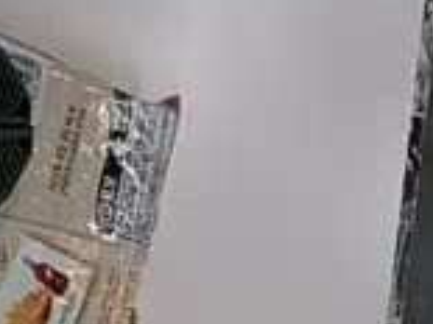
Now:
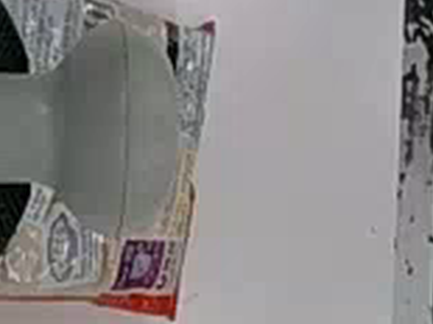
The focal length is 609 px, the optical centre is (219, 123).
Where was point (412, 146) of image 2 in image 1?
hidden
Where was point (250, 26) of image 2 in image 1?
[217, 228]
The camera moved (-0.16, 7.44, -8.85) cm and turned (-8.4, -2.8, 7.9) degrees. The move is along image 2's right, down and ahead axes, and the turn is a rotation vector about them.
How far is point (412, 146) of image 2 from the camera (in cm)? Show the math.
Same point in image 1: hidden, so can't triangulate
Estimated depth ≈ 191.0 cm
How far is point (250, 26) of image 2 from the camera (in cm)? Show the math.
Same point in image 1: (217, 228)
Lens distortion: small
With the camera's turn undone = (217, 228) rotated by (8.4, 2.8, -7.9) degrees = (255, 135)
Disparity in y = 135 - 26 = 109 px
Pixels from centre = 135 - 123 = 12 px
Depth = (focal length × move down - pixels from centre × move ahead) / disparity = (609 × 7.44 - 12 × (-8.85)) / 109 = (4530.96 - (-106.2)) / 109 = 4637.16 / 109 = 42.5 cm
